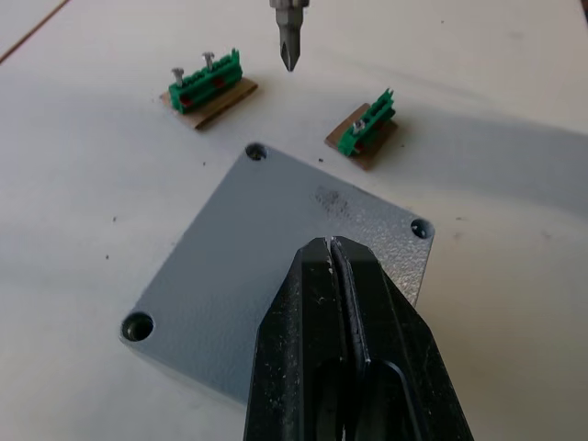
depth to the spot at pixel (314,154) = 20 centimetres
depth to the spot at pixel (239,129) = 20 centimetres
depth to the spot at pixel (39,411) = 13 centimetres
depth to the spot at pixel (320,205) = 12 centimetres
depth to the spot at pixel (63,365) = 13 centimetres
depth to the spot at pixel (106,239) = 16 centimetres
